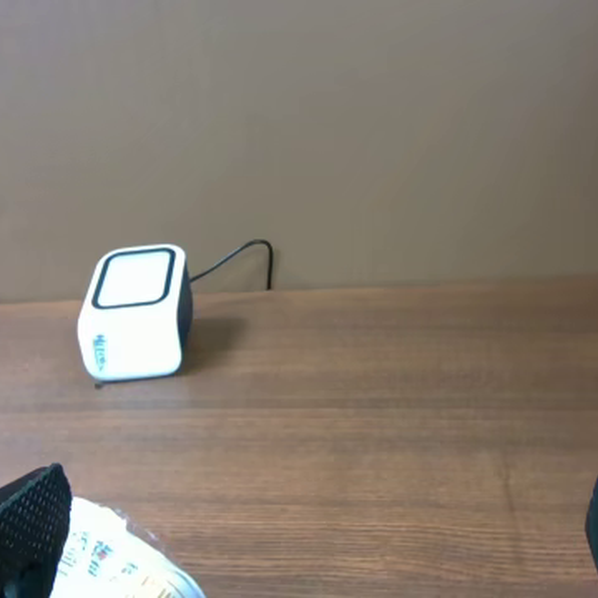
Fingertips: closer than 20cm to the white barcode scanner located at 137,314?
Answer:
no
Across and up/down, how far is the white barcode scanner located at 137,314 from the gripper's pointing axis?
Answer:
17.1cm left and 13.9cm down
